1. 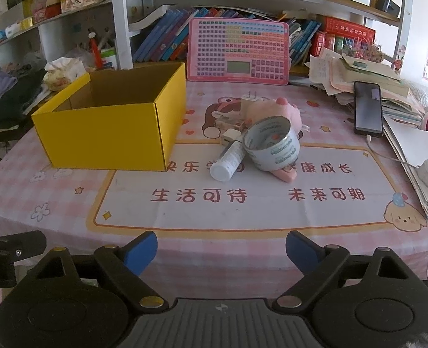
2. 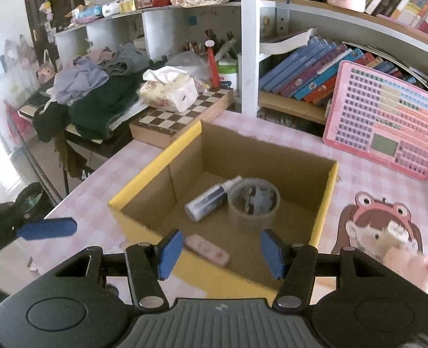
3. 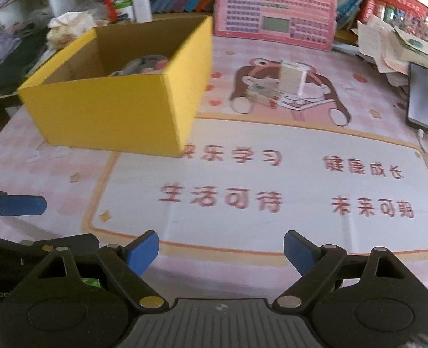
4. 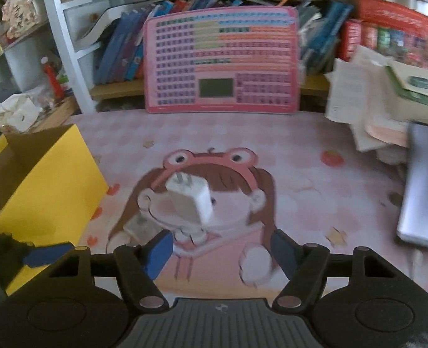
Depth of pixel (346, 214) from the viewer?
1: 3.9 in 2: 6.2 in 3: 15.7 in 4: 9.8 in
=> 4
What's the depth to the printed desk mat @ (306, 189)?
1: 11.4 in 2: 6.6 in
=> 1
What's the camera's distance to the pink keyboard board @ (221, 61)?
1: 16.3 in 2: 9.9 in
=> 1
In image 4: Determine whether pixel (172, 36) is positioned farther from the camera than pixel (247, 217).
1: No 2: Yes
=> 2
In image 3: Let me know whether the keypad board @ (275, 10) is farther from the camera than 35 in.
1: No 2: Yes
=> 1
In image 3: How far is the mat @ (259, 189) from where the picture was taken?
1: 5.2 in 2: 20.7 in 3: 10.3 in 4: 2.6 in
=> 3
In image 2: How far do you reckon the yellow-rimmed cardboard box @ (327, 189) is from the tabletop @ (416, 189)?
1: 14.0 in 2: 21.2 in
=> 1
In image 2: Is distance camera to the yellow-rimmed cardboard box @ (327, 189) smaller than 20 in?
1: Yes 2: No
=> 1
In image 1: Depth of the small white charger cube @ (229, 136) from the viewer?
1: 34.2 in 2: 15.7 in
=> 2
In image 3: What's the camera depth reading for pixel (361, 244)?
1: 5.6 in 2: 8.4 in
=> 2
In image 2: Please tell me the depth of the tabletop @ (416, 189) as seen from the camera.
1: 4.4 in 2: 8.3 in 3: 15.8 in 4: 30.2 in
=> 3
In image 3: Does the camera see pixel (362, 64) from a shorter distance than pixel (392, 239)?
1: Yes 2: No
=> 2
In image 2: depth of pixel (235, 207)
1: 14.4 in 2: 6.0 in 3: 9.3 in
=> 1
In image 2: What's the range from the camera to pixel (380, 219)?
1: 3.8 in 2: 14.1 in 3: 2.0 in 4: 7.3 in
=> 2
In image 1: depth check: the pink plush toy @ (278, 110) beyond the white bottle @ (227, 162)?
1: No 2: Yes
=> 2
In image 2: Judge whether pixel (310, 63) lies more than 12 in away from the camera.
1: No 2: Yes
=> 2
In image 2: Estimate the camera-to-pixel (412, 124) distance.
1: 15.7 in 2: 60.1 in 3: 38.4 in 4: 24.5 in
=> 1
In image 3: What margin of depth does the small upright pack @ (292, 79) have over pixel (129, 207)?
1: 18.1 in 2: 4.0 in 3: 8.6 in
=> 2
